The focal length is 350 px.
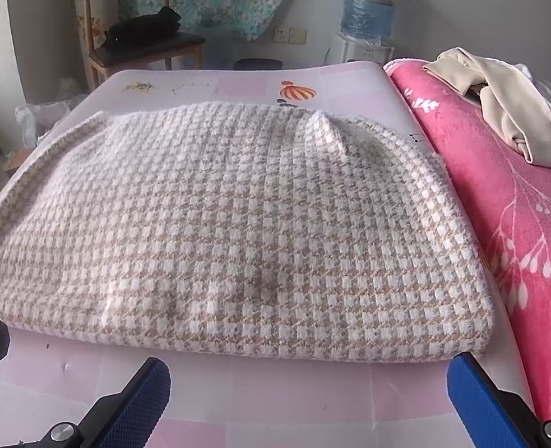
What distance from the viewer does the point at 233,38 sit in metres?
1.618

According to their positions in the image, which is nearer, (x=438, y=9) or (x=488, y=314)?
(x=488, y=314)

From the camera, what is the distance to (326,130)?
0.328 m

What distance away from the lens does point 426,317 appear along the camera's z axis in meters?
0.222

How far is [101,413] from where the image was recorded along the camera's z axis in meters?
0.067

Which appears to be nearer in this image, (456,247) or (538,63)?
(456,247)

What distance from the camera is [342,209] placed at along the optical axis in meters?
0.273

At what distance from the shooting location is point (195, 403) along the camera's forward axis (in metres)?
0.204

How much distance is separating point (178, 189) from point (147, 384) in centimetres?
20.1

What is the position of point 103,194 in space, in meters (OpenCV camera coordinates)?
(-0.149, -0.029, 0.276)

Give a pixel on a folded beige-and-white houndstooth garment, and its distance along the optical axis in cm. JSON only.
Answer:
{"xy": [226, 236], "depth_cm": 24.7}

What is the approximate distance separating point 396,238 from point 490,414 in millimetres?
207

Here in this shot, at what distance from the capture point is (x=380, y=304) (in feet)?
0.758

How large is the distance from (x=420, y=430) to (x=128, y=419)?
0.662 ft

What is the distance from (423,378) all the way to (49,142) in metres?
0.590

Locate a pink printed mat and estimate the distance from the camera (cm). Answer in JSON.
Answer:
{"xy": [305, 433], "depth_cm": 19.2}

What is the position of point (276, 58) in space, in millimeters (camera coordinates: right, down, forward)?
(-10, -891, 1722)

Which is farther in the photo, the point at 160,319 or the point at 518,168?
the point at 518,168

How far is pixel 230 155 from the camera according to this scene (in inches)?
11.95
